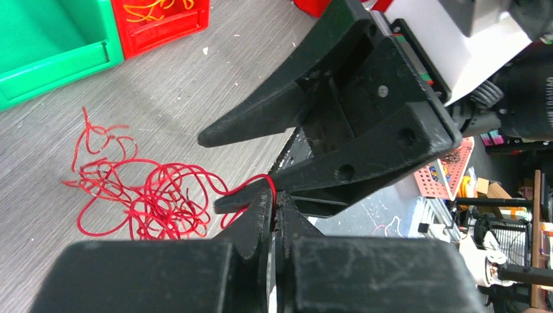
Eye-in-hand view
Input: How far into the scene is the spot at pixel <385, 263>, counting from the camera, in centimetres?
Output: about 3.3 cm
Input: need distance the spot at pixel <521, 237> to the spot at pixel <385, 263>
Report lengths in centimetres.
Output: about 416.7 cm
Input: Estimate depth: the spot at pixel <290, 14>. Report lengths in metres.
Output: about 0.510 m
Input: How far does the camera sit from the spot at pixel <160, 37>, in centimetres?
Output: about 31.4 cm
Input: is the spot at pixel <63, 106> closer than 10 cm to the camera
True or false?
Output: false
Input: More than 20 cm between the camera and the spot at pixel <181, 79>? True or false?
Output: true
